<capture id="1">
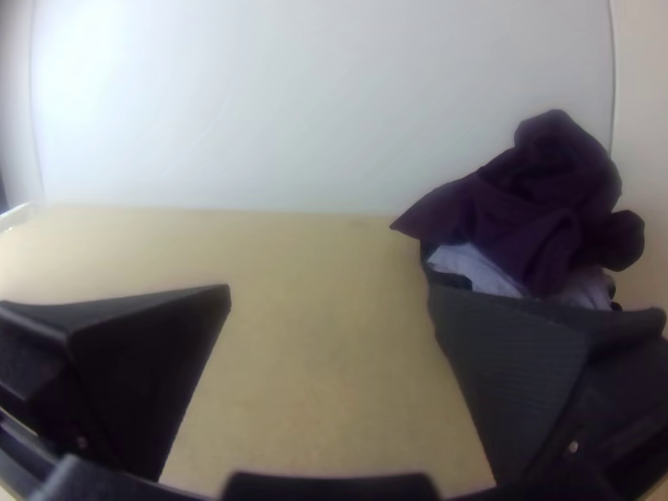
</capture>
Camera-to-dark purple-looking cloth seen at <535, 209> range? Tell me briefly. Depth: 8.5 in.
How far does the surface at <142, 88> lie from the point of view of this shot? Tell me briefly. 24.7 in or so.
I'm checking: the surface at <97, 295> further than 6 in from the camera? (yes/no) Yes
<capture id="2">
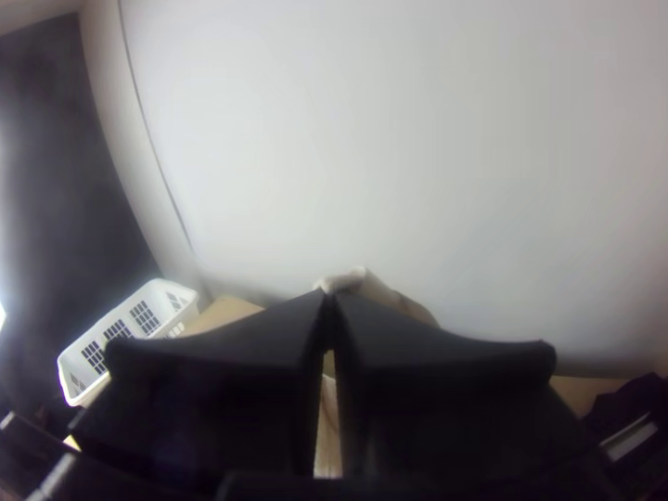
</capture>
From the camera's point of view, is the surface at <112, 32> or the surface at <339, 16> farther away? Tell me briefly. It's the surface at <112, 32>.
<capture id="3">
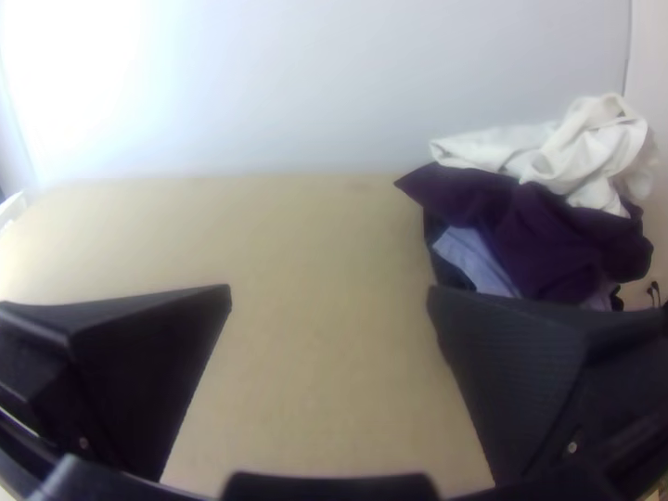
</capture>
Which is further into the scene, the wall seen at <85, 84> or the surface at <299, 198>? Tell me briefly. Looks like the wall seen at <85, 84>.
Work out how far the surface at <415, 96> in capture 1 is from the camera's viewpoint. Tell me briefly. It's roughly 21.6 in from the lens.
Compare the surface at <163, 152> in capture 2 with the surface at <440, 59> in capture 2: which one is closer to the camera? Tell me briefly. The surface at <440, 59> in capture 2 is nearer.
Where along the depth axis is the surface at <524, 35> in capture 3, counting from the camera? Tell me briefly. Its depth is about 15.7 in.
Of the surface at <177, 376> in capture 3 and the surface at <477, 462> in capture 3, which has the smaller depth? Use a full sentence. The surface at <177, 376> in capture 3 is closer to the camera.
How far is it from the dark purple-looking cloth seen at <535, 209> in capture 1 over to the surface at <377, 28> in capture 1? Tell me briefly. Around 19.4 in.
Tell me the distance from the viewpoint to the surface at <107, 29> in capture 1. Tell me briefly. Roughly 22.1 in.
